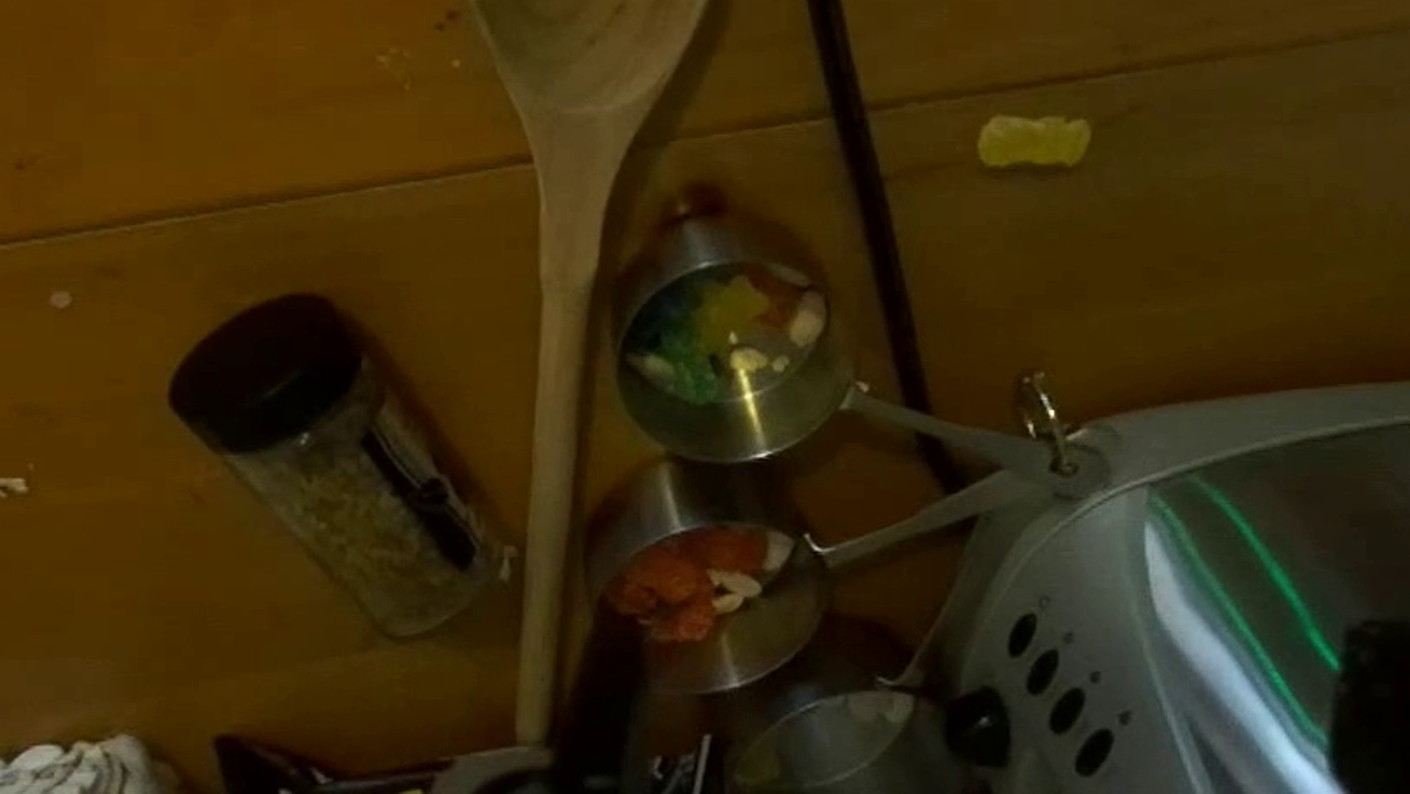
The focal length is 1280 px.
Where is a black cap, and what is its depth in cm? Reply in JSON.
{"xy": [274, 362], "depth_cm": 29.7}
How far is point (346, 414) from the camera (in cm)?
30.3
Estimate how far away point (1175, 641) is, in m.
0.340
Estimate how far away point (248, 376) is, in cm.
29.7
